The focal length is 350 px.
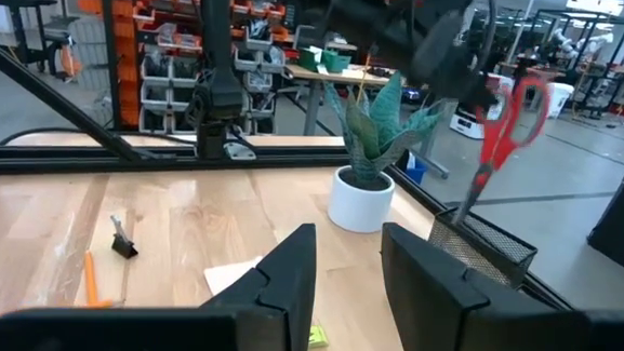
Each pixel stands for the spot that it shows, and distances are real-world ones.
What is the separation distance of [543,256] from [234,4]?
2.406 meters

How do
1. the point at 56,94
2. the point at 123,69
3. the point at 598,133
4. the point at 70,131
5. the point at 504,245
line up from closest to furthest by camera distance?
the point at 504,245 → the point at 56,94 → the point at 70,131 → the point at 123,69 → the point at 598,133

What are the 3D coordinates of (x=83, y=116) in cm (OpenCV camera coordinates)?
(-36.4, -9.5, 55.3)

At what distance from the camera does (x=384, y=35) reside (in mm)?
365

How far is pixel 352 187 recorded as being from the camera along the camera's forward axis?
51.8cm

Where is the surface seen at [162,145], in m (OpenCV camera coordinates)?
(-0.305, -0.062, 0.712)

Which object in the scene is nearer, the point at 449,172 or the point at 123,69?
the point at 123,69

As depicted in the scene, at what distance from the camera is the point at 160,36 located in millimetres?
2015

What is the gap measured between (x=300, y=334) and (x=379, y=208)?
466 mm

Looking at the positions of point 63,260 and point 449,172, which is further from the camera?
point 449,172

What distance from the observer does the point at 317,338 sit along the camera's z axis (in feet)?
1.155

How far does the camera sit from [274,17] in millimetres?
2086

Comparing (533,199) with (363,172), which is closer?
(363,172)

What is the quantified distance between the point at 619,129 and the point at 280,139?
626.6cm

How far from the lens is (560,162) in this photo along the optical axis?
12.544 feet

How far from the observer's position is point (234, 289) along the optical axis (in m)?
0.064

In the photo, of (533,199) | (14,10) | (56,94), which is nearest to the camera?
(56,94)

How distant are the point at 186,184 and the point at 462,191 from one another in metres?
2.633

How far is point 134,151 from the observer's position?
0.609m

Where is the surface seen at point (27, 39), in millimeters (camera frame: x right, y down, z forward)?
(-2953, -1414, 3606)

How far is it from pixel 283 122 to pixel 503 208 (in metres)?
2.076

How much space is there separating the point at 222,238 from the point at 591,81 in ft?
20.498

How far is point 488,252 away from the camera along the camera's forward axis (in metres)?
0.386
